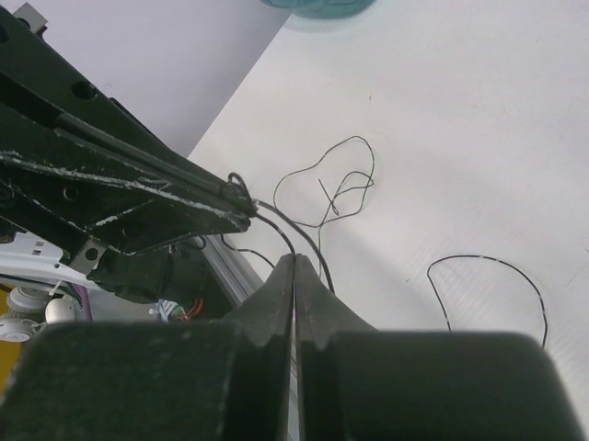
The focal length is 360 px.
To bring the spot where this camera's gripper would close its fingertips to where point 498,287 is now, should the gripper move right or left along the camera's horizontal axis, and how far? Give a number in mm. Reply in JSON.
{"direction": "right", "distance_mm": 176}

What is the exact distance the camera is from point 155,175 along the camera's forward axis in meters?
0.13

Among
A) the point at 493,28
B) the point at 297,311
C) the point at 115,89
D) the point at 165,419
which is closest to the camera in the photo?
the point at 165,419

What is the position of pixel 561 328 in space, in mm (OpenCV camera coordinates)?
(204, 79, 273)

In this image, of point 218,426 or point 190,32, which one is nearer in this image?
point 218,426

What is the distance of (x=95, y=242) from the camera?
174mm

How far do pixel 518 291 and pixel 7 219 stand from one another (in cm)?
34.7

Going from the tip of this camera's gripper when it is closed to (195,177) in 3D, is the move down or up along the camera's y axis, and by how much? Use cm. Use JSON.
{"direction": "up", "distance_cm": 3.5}

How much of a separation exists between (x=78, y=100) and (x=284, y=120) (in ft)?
1.47

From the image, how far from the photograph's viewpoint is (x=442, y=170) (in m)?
0.38

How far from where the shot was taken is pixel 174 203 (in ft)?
0.45

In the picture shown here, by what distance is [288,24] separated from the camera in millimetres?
655

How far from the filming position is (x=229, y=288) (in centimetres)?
49.0

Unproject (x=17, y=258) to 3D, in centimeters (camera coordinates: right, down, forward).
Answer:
(-30.1, 3.6, 38.5)

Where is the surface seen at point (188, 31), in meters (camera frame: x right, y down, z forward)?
(-0.187, -0.338, 0.621)

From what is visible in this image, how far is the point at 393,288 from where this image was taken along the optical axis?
36.2 centimetres

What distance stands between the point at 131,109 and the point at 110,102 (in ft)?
1.84

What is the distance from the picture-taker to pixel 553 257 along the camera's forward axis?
292mm

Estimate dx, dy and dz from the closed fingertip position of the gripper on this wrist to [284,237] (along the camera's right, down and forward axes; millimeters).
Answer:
(-13, -2, 322)

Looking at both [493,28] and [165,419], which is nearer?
[165,419]

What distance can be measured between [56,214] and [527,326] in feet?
1.08

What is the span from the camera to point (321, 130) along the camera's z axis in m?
0.51

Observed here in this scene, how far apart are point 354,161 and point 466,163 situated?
0.13 meters

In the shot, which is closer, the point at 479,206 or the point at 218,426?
the point at 218,426

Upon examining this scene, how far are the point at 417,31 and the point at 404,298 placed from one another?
1.145 feet

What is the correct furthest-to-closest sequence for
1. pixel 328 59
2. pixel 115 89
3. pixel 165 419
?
pixel 115 89 → pixel 328 59 → pixel 165 419

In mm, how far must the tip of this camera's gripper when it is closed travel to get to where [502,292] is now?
239
